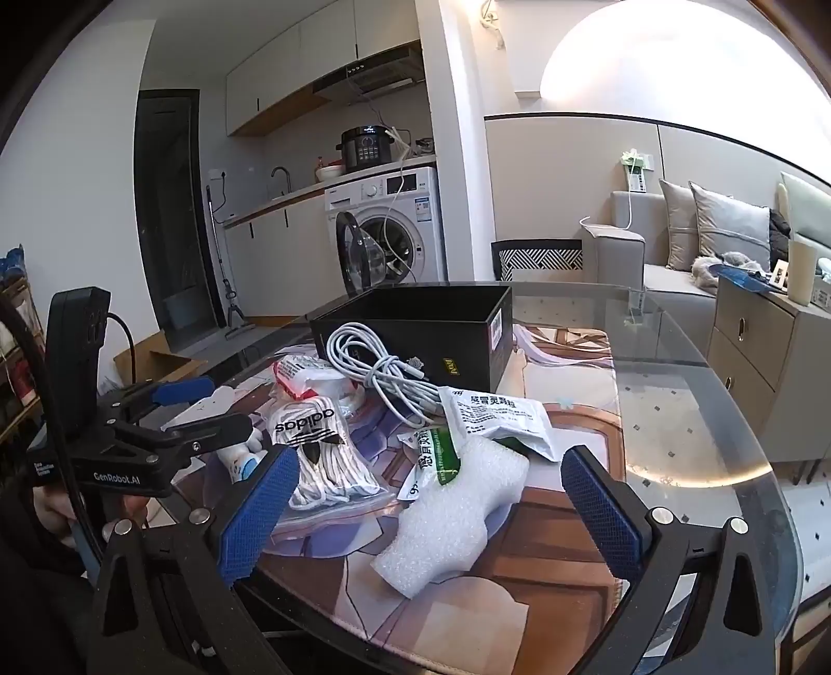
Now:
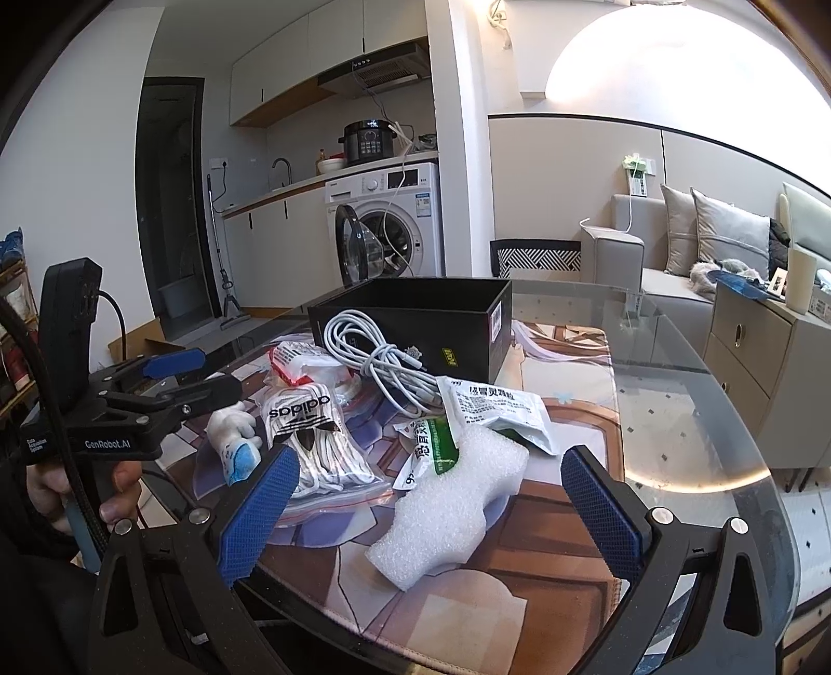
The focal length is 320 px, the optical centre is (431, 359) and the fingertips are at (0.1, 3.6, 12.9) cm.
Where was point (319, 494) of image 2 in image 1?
[325, 505]
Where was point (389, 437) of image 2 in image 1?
[393, 448]
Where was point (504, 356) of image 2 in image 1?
[506, 362]
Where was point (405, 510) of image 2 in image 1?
[408, 521]
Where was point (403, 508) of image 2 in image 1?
[407, 519]
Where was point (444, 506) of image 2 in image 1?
[445, 516]
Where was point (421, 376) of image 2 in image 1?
[423, 386]
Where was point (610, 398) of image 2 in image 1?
[611, 402]
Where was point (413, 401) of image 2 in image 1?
[416, 412]
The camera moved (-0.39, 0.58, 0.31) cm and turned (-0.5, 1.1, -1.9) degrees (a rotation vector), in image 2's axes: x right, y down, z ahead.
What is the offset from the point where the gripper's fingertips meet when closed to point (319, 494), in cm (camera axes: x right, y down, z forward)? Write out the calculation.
Match in image 1: (325, 505)
Lens distortion: too large to triangulate
Depth ~ 16.8 cm
Right of the camera ~ -6.6 cm
Down from the camera ~ 7.9 cm
Offset = (right, down, depth) - fingertips = (-6.6, 7.9, 16.8) - (0.1, 3.6, 12.9) = (-6.7, 4.3, 3.9) cm
If I closed now, would that point be between the fingertips? no
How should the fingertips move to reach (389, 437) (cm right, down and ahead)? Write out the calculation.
Match in image 1: (393, 448)
Lens distortion: small
Without the rotation = (393, 448) rotated by (0.5, -1.1, 1.9) degrees = (384, 444)
Disparity in y = 444 - 437 = 7 px, too small to triangulate
Depth ~ 22.7 cm
Right of the camera ~ -3.0 cm
Down from the camera ~ 5.7 cm
Offset = (right, down, depth) - fingertips = (-3.0, 5.7, 22.7) - (0.1, 3.6, 12.9) = (-3.1, 2.1, 9.8) cm
If I closed now, would that point be between the fingertips? no
